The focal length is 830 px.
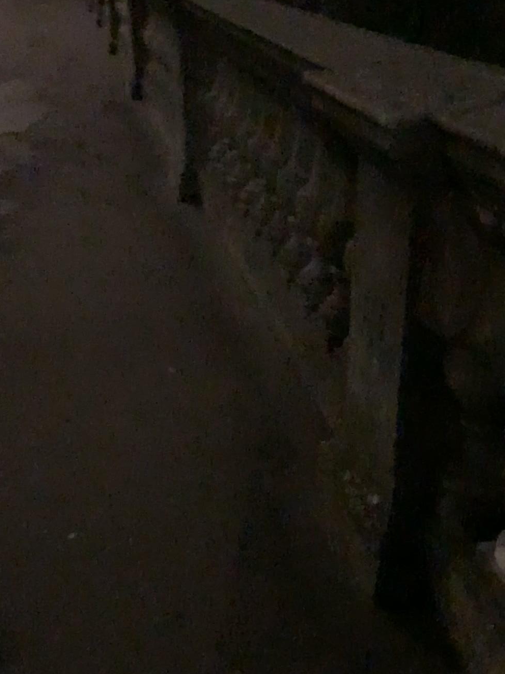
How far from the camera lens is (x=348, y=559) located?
1961 millimetres

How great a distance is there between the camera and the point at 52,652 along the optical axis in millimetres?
1745

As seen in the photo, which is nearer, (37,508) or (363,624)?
(363,624)

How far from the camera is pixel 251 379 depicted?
2816 mm

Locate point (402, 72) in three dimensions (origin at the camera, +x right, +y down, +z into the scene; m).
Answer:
(0.34, -0.60, 1.88)

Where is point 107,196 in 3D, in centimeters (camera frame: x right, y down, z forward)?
(-87, -84, 492)

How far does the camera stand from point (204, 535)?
2.09 metres

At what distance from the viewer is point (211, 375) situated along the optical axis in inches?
112

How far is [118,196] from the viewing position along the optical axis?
16.0ft

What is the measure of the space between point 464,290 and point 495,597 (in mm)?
593

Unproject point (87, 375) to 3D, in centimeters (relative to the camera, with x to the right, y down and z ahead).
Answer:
(-58, 14, 287)

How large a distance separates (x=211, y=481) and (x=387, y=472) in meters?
0.59

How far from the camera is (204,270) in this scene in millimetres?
3712

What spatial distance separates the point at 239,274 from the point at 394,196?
2.04 m

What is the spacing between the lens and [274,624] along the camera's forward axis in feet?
5.94

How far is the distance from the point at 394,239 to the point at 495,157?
421 mm

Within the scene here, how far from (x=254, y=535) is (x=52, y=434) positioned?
789mm

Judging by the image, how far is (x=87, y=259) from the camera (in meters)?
3.92

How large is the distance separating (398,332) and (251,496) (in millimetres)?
751
